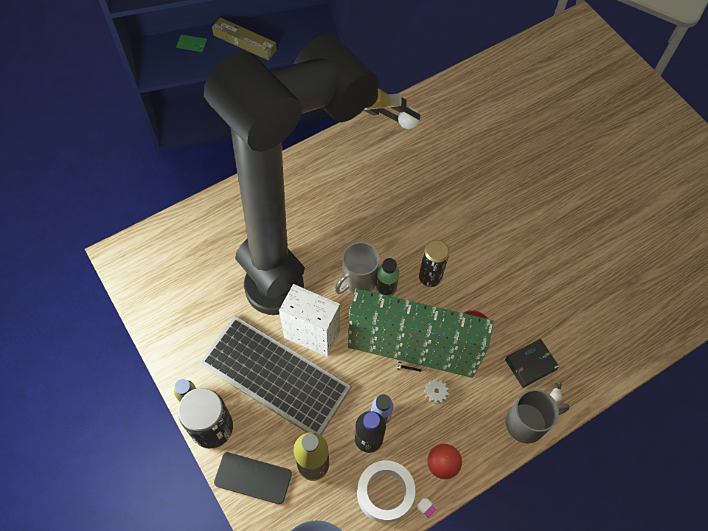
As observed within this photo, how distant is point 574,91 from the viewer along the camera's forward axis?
1938 mm

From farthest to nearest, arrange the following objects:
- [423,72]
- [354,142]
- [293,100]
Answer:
[423,72] > [354,142] > [293,100]

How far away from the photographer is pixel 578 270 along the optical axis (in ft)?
5.620

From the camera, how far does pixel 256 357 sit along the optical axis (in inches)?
62.65

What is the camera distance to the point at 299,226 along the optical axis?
1.750 meters

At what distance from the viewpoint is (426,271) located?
162.5 cm

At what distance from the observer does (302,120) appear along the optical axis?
8.692 feet

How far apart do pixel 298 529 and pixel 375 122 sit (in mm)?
986

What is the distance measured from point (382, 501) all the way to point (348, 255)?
518mm

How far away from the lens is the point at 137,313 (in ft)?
5.407

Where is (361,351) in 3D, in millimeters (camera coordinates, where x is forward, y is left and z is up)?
(1619, -17, -185)

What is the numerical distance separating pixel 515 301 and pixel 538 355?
0.469 ft

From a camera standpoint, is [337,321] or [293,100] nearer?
[293,100]

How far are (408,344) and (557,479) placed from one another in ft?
2.946

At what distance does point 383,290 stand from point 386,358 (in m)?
0.149

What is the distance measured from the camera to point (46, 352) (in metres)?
2.277

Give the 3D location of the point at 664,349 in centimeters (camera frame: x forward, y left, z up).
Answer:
(163.3, -67.5, -18.2)

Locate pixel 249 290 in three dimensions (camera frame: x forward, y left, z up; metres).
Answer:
(1.638, 0.227, -0.055)

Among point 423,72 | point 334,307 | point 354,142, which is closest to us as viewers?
point 334,307

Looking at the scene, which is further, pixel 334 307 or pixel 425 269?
pixel 425 269

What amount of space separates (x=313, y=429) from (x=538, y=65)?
3.676ft

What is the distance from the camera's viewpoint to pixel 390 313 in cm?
145.0
